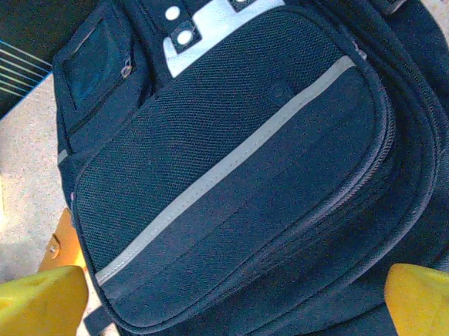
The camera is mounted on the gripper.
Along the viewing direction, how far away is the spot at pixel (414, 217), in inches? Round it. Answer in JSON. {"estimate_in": 6}
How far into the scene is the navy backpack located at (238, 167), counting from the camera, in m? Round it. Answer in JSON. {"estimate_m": 0.19}
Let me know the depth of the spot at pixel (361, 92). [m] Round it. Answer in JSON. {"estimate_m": 0.16}
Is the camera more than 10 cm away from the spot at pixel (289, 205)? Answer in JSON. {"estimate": true}
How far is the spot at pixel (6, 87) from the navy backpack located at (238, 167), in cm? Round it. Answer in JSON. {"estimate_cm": 60}
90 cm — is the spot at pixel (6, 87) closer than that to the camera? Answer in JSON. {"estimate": true}
